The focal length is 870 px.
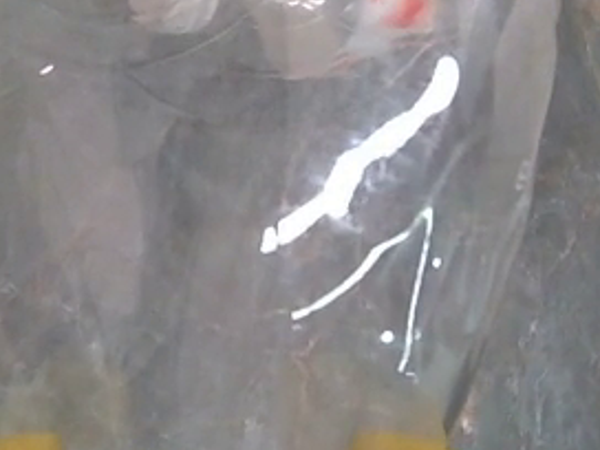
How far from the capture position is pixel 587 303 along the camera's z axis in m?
0.44

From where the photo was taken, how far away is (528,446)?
1.209 feet

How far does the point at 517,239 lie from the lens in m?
0.41

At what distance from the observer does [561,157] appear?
0.48 m

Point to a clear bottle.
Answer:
(204, 179)
